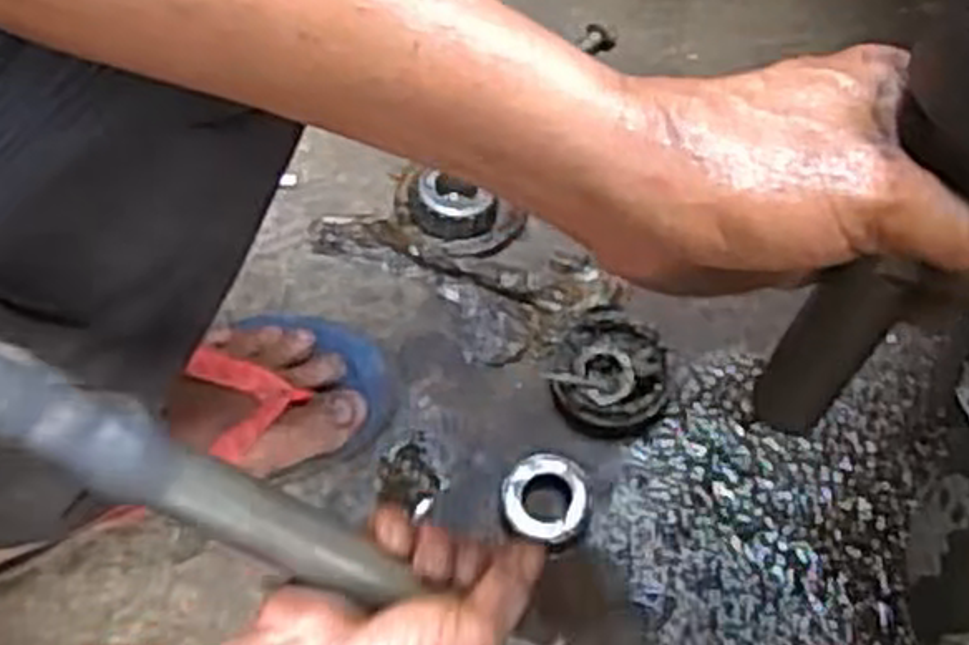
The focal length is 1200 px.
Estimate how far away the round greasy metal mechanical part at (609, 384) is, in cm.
72.1
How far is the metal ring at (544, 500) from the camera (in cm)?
67.9
